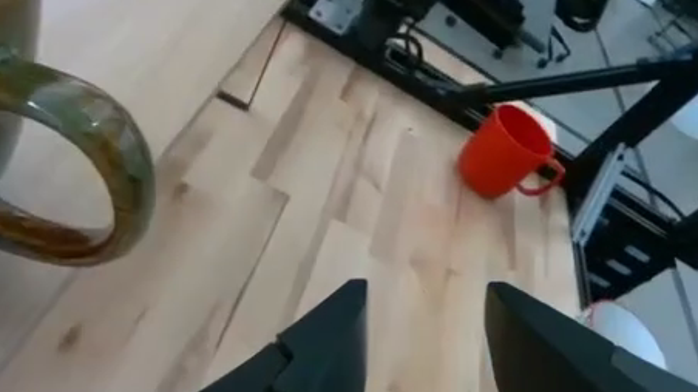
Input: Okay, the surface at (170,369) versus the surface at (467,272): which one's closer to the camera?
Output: The surface at (170,369).
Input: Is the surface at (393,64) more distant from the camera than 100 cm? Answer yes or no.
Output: No.
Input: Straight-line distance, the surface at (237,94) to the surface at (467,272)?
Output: 36.2 cm.
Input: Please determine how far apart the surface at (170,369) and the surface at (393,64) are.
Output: 60.2 cm.
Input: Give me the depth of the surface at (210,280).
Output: 43.8 cm.
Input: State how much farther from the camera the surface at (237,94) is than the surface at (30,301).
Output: 42.5 cm.
